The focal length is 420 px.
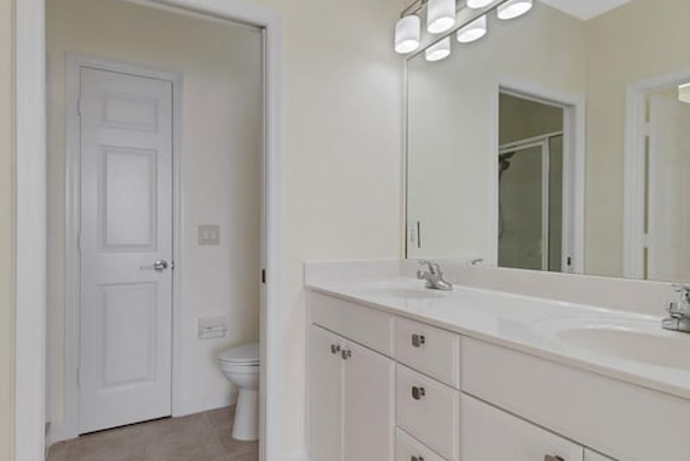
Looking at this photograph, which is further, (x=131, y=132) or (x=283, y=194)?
(x=131, y=132)

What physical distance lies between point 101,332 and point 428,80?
84.1 inches

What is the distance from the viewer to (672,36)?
112 cm

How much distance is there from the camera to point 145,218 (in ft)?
7.98

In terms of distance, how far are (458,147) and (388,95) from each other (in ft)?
1.48

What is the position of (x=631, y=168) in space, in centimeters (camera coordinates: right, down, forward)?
(88, -19, 121)

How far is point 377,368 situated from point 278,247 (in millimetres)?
706

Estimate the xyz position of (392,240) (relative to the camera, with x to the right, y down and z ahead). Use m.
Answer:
(0.24, 0.05, 2.09)

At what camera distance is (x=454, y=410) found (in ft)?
3.26

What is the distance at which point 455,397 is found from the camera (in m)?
0.99

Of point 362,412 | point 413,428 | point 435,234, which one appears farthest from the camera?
point 435,234

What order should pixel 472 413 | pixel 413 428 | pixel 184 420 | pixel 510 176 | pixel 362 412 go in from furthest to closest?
pixel 184 420 > pixel 510 176 > pixel 362 412 > pixel 413 428 > pixel 472 413

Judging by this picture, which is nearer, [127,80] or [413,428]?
[413,428]

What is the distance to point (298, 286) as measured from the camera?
183 centimetres

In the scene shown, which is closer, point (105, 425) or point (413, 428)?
point (413, 428)

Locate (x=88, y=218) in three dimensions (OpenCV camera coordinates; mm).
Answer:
(-1319, -57, 2308)

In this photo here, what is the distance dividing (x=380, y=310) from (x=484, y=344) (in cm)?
45

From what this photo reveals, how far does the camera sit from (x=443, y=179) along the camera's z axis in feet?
6.47

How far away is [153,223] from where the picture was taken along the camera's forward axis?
2.45m

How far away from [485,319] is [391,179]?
3.76ft

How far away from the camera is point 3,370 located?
1.30 metres

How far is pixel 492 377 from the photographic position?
89cm

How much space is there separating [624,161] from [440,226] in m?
0.86
